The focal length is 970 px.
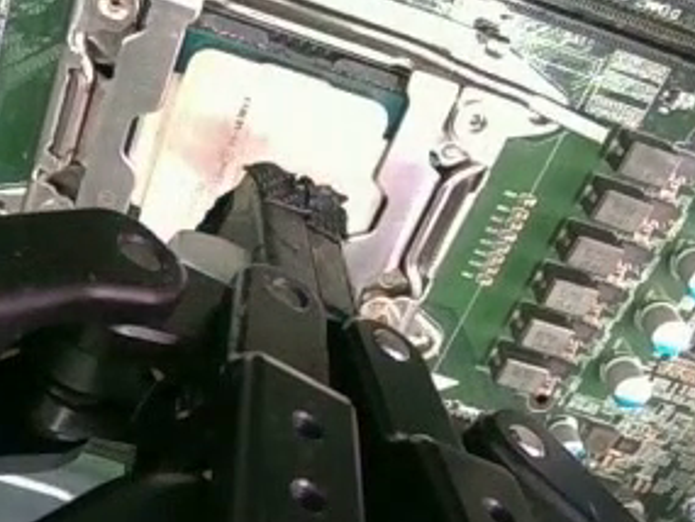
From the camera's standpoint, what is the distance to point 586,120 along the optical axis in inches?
7.54

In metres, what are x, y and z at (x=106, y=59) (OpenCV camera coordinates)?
(-0.045, -0.038, 0.177)

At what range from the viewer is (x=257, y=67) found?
174mm

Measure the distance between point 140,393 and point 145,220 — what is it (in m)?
0.085

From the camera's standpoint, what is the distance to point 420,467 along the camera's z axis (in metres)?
0.100

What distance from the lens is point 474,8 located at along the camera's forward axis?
0.584 ft

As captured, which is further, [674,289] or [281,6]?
[674,289]

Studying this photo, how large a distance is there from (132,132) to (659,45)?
97mm

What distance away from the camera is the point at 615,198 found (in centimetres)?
19.3

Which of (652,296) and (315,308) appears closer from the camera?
(315,308)

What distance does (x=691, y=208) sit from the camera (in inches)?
7.99

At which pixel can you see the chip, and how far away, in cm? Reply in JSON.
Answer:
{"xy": [252, 118], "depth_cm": 17.8}

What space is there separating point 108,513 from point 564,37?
0.441 feet

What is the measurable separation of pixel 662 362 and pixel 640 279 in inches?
0.88

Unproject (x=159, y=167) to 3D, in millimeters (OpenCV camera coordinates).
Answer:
(-36, -18, 182)

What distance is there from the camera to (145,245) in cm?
11.2

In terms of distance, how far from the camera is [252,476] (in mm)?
80

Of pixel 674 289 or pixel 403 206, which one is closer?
pixel 403 206
